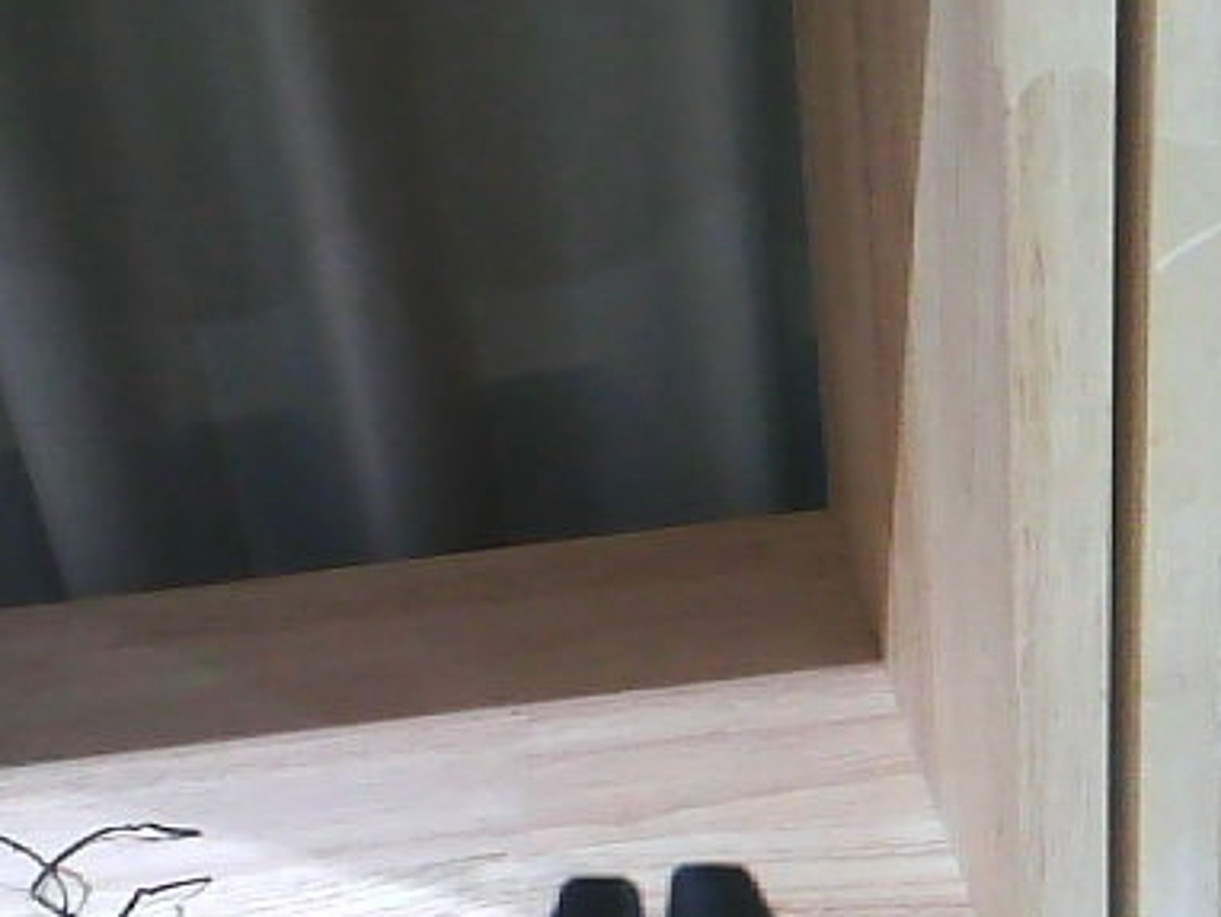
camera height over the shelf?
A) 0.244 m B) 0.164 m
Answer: A
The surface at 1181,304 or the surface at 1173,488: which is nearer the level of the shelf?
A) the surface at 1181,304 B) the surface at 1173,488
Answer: B
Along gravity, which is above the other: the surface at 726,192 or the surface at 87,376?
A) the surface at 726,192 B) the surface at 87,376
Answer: A
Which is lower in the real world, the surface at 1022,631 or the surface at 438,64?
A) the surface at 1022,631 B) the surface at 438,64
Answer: A
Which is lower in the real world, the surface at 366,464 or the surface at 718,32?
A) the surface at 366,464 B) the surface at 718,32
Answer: A
